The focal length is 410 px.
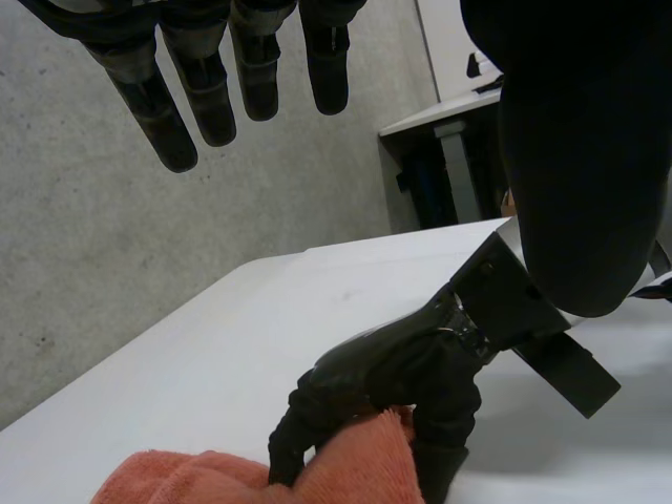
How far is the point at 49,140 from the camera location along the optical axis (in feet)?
2.076

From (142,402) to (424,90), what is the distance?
233.0 cm

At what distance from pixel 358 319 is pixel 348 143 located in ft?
3.600

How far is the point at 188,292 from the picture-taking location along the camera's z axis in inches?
32.39

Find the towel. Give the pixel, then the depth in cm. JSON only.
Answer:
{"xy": [356, 471], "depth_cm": 19.2}

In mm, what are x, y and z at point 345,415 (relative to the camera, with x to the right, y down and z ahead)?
(5, 85, 218)

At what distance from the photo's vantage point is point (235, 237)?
953 millimetres

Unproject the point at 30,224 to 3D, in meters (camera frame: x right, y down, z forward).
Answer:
(-0.449, -0.046, 0.599)

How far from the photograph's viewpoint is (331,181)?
1.353m

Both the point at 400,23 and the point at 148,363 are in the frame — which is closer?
the point at 148,363

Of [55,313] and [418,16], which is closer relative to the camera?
[55,313]

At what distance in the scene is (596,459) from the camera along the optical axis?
24.5cm

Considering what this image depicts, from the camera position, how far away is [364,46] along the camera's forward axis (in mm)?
1722

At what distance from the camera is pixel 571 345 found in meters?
0.210

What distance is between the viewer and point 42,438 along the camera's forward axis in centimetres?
47.9

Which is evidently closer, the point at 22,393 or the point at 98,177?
the point at 22,393

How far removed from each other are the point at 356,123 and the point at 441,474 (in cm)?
148.2

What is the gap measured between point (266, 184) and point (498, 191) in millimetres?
1170
